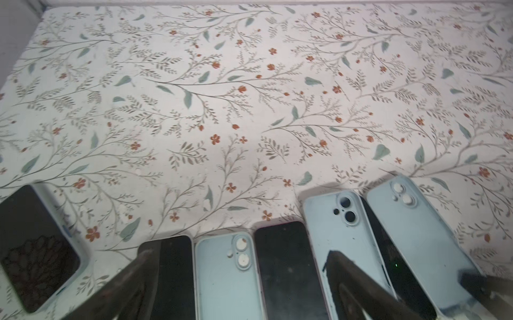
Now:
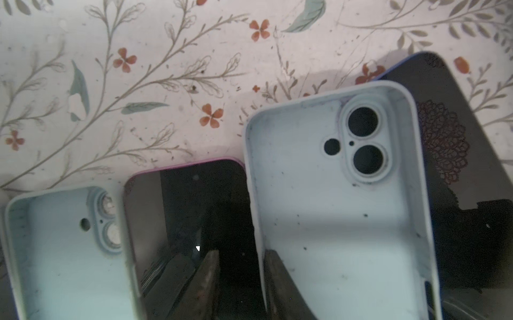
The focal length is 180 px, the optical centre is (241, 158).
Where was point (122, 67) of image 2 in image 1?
[229, 190]
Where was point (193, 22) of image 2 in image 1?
[260, 176]
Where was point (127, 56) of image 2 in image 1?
[232, 186]
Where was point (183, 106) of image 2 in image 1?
[255, 210]
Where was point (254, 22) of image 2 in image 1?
[285, 179]
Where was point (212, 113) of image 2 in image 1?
[267, 214]
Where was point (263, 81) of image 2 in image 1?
[288, 202]
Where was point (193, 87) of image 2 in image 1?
[259, 202]
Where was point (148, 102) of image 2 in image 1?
[239, 206]
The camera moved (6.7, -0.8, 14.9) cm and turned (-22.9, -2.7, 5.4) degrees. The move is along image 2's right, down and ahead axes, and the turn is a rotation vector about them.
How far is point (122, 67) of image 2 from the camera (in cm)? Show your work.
Match in image 1: (229, 190)
Lens distortion: small, but non-square pixels can throw off triangulation
Estimated depth ≈ 11.0 cm
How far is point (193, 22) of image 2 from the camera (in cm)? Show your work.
Match in image 1: (260, 176)
Lens distortion: small, but non-square pixels can throw off triangulation
Estimated depth ≈ 10.7 cm
